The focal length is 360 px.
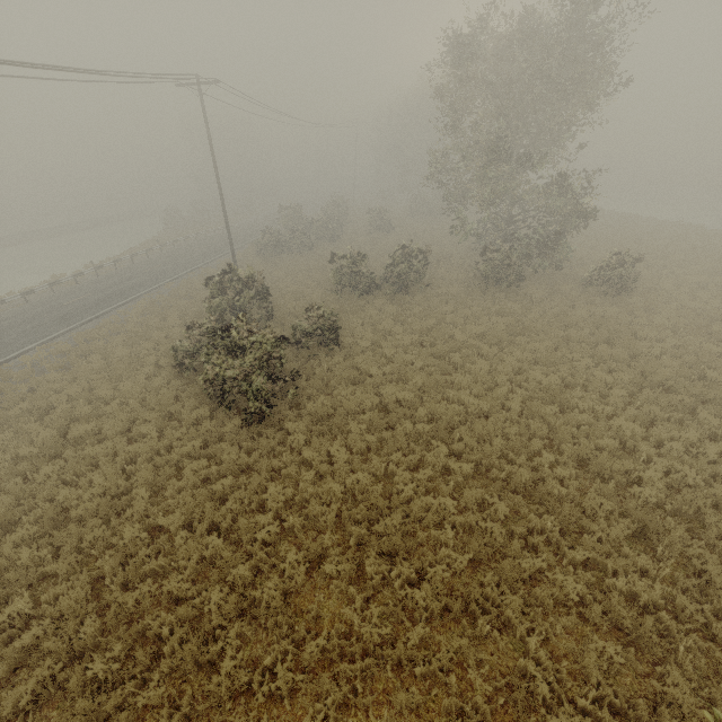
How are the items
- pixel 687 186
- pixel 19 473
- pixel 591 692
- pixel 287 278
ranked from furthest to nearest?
pixel 687 186, pixel 287 278, pixel 19 473, pixel 591 692

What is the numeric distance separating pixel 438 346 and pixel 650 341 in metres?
9.00

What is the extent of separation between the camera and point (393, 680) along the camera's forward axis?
20.1 feet

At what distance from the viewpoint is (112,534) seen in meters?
8.73

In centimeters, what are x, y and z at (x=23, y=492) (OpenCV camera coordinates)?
(-943, 367, 1007)

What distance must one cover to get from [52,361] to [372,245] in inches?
968

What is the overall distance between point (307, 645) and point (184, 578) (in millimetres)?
2998

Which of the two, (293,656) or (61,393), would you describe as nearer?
(293,656)

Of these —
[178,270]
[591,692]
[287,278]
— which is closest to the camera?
[591,692]

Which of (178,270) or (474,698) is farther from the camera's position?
(178,270)

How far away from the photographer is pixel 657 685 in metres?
5.48

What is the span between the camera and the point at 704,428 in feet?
34.3

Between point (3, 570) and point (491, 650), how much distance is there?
10.3m

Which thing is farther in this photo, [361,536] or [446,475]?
[446,475]

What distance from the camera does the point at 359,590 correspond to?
24.4ft

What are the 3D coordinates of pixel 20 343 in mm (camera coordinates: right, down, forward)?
(-17578, -904, 18656)

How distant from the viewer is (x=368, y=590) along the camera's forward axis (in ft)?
23.2

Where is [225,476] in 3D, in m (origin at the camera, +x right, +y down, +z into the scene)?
(-3.91, 3.33, 10.38)

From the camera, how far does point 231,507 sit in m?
9.05

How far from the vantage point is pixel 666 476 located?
9.41 metres

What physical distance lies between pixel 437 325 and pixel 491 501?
10.4m
